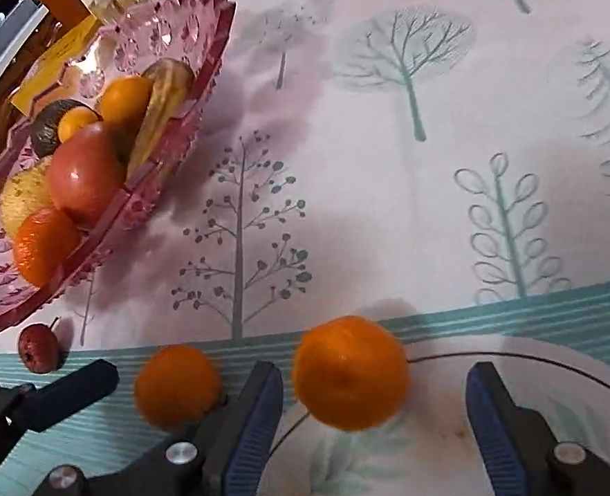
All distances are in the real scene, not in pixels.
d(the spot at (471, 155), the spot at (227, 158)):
14.5 centimeters
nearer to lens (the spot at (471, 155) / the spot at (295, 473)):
the spot at (295, 473)
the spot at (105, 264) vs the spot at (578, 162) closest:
the spot at (578, 162)
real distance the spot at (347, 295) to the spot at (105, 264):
17.8 centimeters
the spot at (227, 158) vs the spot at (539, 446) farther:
the spot at (227, 158)
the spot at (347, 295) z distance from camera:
18.0 centimeters
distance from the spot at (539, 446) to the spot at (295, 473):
11.1 centimeters
